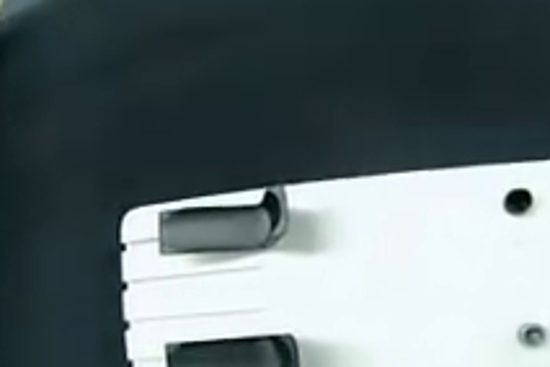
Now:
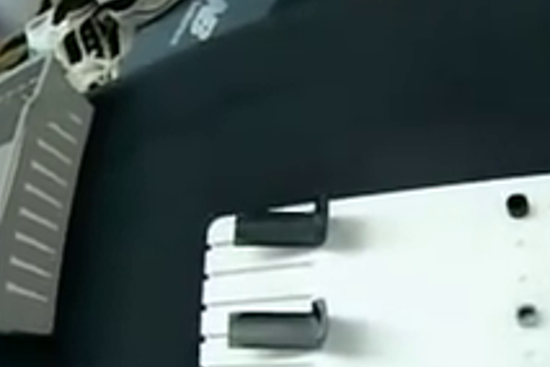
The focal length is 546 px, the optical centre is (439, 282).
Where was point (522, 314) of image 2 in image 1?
[526, 333]
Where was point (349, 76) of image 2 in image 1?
[292, 19]
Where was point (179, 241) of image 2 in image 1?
[89, 239]
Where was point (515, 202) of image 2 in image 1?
[515, 197]
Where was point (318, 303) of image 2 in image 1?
[284, 334]
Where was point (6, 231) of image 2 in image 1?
out of view
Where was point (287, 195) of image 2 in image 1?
[219, 176]
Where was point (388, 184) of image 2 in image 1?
[349, 165]
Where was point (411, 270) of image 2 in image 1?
[388, 278]
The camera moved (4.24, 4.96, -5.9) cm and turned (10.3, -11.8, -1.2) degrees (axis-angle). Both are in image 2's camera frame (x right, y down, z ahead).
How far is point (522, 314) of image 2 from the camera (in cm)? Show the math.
Same point in image 1: (526, 333)
Lens distortion: small
Corrected for the turn = (526, 333) rotated by (-10.3, 11.8, 1.2) degrees = (650, 444)
Parallax in y = 444 − 314 = 130 px
Pixels from centre = 444 − 282 = 162 px
Depth = (focal length × move down − pixels from centre × move ahead) / parallax = (546 × 4.96 − 162 × (-5.9)) / 130 = (2708.16 − (-955.8)) / 130 = 3663.96 / 130 = 28.2 cm
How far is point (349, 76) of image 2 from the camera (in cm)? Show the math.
Same point in image 1: (292, 19)
Lens distortion: too large to triangulate
Depth ≈ 35.5 cm
